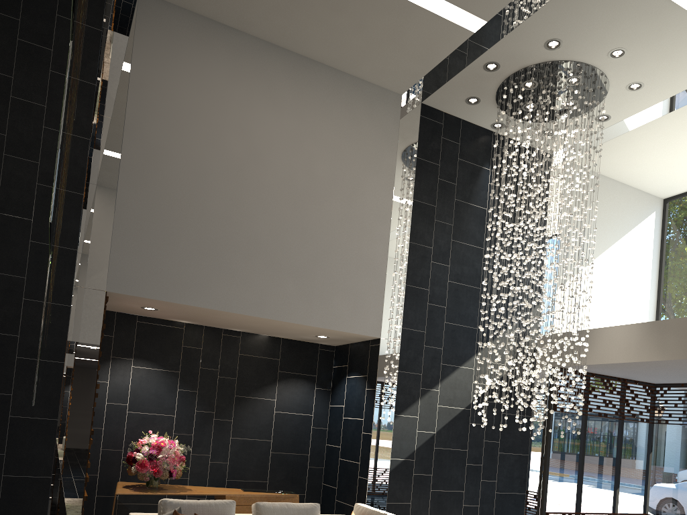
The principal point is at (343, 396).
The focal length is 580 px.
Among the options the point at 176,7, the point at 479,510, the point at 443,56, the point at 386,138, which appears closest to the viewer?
the point at 176,7

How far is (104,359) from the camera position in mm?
6998

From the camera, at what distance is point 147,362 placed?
722 cm

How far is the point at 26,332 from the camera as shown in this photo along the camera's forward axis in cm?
549

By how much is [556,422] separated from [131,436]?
19.6 ft

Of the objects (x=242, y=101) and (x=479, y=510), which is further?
(x=479, y=510)

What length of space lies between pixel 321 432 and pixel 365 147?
3.81 meters

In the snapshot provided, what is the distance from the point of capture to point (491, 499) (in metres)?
8.06

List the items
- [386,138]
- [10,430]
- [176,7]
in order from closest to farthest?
1. [10,430]
2. [176,7]
3. [386,138]

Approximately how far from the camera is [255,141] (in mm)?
6508

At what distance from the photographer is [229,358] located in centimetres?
769

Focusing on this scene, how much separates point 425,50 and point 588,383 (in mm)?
5144

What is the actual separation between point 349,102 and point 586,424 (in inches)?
224

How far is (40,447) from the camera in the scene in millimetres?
5540

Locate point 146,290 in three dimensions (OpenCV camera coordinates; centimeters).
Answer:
(-204, -109, 598)

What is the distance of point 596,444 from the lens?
29.5 feet

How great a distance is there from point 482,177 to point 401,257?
181 centimetres

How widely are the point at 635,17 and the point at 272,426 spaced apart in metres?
6.10

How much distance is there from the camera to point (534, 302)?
21.2 feet

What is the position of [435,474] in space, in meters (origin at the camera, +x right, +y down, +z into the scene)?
(1.22, 1.03, 7.63)

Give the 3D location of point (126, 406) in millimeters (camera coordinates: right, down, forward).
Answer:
(-2667, 118, 7109)

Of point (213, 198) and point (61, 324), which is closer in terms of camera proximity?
point (61, 324)
